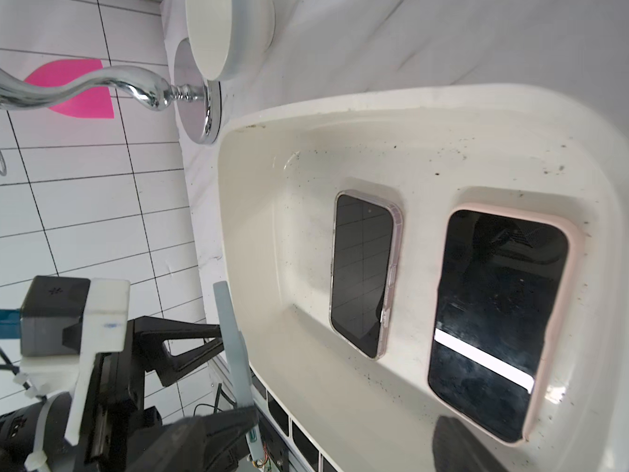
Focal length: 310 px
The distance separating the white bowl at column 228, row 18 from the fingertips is 333 mm.
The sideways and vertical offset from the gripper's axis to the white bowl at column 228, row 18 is 87 mm left and 142 mm up.
